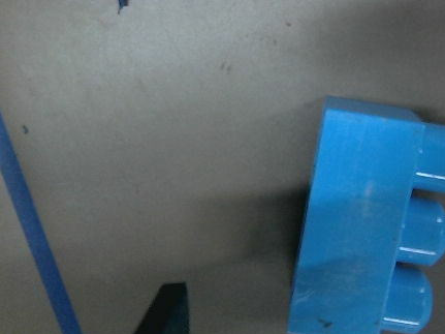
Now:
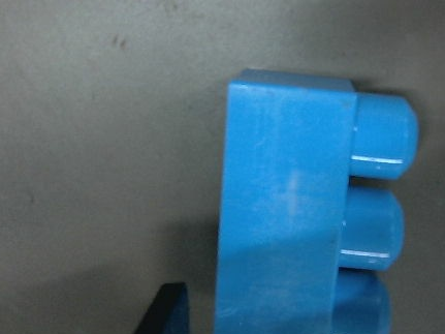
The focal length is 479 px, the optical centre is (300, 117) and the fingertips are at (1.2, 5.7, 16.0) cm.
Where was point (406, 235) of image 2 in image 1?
out of view
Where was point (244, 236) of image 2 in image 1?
[324, 231]
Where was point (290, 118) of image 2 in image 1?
[371, 140]
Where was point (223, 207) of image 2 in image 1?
[309, 207]
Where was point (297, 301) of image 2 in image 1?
[361, 286]
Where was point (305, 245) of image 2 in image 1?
[372, 241]
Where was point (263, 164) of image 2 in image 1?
[346, 176]
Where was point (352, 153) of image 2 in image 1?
[417, 170]
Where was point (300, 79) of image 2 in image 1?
[377, 108]
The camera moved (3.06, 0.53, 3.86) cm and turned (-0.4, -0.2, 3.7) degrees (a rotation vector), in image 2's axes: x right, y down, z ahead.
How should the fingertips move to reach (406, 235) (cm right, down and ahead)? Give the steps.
In image 1: out of view, so can't triangulate
Depth by eye ≈ 17.9 cm
Right of the camera = (x − centre x) × depth ÷ focal length = (406 − 300) × 17.9 ÷ 479 = 4.0 cm
Down from the camera = (y − centre y) × depth ÷ focal length = (235 − 117) × 17.9 ÷ 479 = 4.4 cm
From the fingertips = (right, down, depth) − fingertips = (4.0, 4.4, 17.9) − (1.2, 5.7, 16.0) = (2.8, -1.3, 1.9) cm
Between the fingers? no
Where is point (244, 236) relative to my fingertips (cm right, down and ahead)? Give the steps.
In image 1: (324, 231)
Lens distortion: small
Without the rotation = (324, 231) rotated by (0.4, 0.2, -3.7) degrees = (333, 226)
Shift in x = 333 − 244 = 89 px
Pixels from centre = 333 − 300 = 33 px
Depth = (focal length × move right − pixels from centre × move ahead) ÷ shift = (479 × 3.06 − 33 × 3.86) ÷ 89 = (1465.74 − 127.38) ÷ 89 = 1338.36 ÷ 89 = 15.0 cm
Right of the camera = (x − centre x) × depth ÷ focal length = (244 − 300) × 15.0 ÷ 479 = -1.8 cm
Down from the camera = (y − centre y) × depth ÷ focal length = (236 − 117) × 15.0 ÷ 479 = 3.7 cm
From the fingertips = (right, down, depth) − fingertips = (-1.8, 3.7, 15.0) − (1.2, 5.7, 16.0) = (-3.0, -2.0, -1.0) cm
Between the fingers? no
